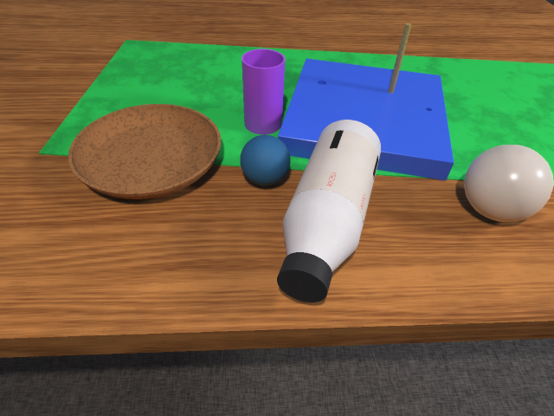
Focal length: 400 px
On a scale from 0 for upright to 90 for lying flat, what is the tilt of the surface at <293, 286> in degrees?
0°
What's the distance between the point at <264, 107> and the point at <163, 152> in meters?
0.097 m
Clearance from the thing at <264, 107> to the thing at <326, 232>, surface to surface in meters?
0.058 m
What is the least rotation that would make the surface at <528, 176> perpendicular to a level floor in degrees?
52°
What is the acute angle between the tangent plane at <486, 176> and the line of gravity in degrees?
28°
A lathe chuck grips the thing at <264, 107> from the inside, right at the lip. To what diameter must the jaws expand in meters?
0.034 m
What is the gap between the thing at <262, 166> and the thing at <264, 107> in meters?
0.043 m
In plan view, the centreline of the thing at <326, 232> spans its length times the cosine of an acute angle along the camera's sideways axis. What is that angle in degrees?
72°
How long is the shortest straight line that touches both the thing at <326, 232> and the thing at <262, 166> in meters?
0.015 m
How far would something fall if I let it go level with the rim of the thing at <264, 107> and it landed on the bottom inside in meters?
0.062 m
